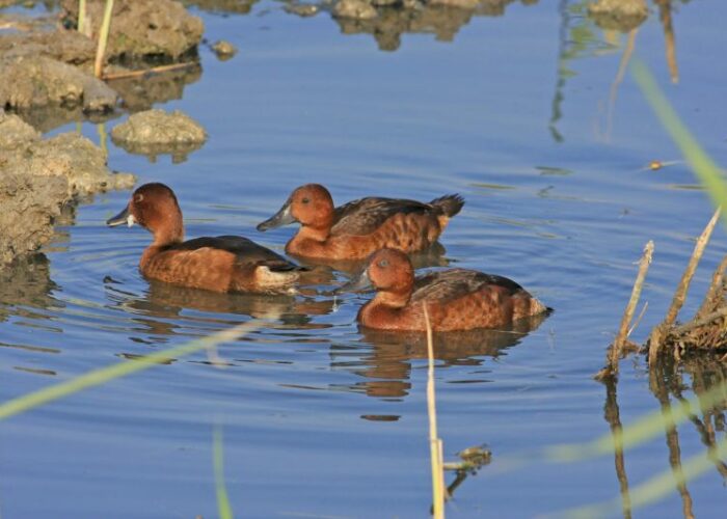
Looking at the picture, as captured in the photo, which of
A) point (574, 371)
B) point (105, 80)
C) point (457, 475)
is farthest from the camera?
point (105, 80)

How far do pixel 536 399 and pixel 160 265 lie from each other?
12.0 feet

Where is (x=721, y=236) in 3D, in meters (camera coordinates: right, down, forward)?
(2.70, -0.18, 11.23)

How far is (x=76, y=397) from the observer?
7.98 metres

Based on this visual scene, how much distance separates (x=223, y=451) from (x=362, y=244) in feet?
16.0

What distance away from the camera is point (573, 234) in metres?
11.4

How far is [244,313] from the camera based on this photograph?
33.1 feet

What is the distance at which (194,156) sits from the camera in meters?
13.2

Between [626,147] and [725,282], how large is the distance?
4973 millimetres

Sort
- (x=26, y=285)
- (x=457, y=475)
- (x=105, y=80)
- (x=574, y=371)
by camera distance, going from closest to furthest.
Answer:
(x=457, y=475), (x=574, y=371), (x=26, y=285), (x=105, y=80)

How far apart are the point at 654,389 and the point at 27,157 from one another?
621 cm

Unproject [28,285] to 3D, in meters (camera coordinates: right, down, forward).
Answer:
(-2.29, 0.18, 10.19)

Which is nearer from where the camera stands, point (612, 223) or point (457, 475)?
point (457, 475)

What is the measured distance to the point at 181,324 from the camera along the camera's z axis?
31.5ft

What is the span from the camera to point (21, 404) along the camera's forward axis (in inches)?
164

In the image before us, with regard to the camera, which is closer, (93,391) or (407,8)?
(93,391)

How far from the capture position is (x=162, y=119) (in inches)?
531

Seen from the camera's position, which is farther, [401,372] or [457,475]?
[401,372]

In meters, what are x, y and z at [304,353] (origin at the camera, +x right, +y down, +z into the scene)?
(-0.35, 0.57, 8.97)

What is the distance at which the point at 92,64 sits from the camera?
50.0 ft

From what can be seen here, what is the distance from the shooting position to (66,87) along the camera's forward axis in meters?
14.4

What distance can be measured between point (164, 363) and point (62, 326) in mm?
966

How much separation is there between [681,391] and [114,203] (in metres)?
5.55
